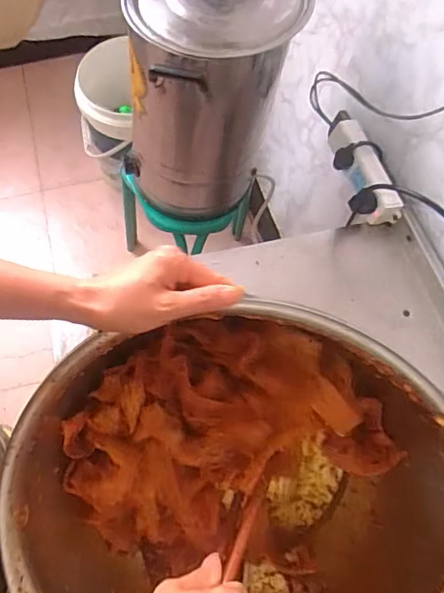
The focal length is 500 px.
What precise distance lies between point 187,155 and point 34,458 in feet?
1.875

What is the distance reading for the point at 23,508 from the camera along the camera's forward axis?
436mm

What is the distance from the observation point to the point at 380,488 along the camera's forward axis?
58.2cm

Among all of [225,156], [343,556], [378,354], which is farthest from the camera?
[225,156]

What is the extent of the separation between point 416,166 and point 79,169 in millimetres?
1363

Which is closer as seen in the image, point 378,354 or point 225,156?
point 378,354

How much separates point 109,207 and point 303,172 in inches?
26.21

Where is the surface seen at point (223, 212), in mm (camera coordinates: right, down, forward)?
(-8, -173, 1011)

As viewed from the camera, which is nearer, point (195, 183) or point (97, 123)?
point (195, 183)

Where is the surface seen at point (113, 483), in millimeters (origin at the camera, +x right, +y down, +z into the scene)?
(-115, 187, 514)

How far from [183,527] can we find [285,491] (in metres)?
0.136

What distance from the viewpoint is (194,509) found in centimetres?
52.8

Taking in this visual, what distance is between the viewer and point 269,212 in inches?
54.96

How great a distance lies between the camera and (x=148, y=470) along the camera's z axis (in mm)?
519

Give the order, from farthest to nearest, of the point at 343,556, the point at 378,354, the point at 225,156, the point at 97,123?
1. the point at 97,123
2. the point at 225,156
3. the point at 343,556
4. the point at 378,354

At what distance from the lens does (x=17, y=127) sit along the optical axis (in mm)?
1774

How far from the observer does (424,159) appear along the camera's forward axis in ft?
2.598

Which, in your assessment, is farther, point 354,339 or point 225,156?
point 225,156

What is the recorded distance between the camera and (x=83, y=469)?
0.517 m

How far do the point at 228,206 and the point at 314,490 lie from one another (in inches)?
22.15

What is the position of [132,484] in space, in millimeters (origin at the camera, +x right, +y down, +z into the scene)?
(-98, 190, 524)

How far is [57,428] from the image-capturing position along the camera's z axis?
49.7 centimetres

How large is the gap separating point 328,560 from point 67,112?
1692 mm
